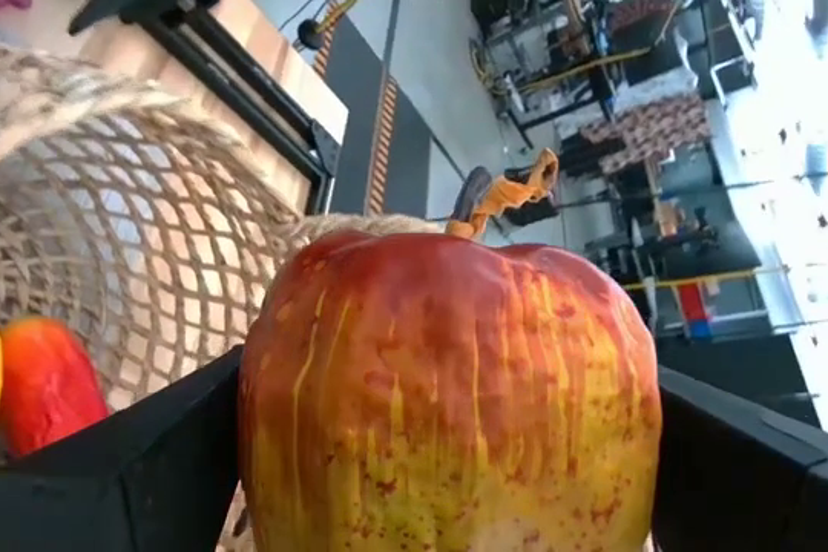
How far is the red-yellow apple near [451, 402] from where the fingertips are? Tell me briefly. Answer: Straight-line range from the fingertips to the red-yellow apple near [451, 402]: 4.2 centimetres.
